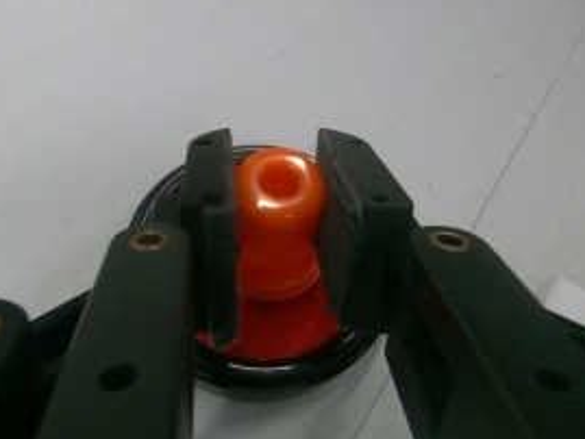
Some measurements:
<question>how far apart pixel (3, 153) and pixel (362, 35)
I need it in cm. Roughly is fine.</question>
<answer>about 14 centimetres</answer>
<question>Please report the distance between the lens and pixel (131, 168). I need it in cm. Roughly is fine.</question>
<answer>about 14 centimetres</answer>
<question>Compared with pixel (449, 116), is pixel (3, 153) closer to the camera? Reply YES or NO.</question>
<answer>YES</answer>
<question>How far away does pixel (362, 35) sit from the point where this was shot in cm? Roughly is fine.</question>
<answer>about 19 centimetres</answer>
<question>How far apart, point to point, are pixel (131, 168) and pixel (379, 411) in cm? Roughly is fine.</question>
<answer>about 10 centimetres</answer>
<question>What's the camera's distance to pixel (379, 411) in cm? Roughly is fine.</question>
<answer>about 11 centimetres</answer>
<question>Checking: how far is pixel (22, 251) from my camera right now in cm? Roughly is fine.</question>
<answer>about 12 centimetres</answer>
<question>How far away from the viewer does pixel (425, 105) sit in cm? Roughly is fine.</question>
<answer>about 17 centimetres</answer>
